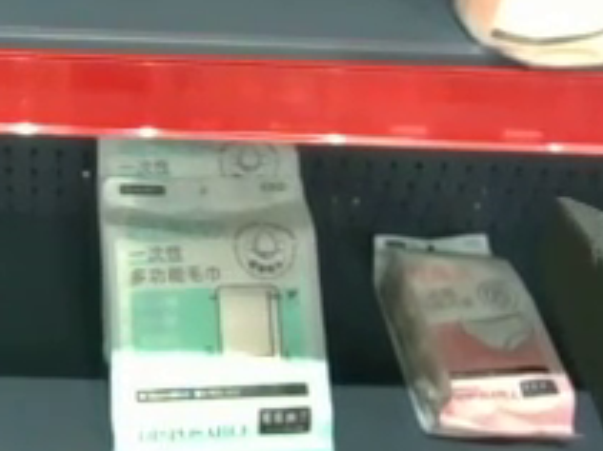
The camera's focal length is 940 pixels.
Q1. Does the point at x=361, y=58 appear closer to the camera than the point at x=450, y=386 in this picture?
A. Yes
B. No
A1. A.

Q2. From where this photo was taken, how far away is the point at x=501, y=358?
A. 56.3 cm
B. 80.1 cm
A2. B.

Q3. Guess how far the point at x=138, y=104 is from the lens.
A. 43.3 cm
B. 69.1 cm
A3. A.

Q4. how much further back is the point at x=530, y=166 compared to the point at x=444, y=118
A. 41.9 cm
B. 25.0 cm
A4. A.

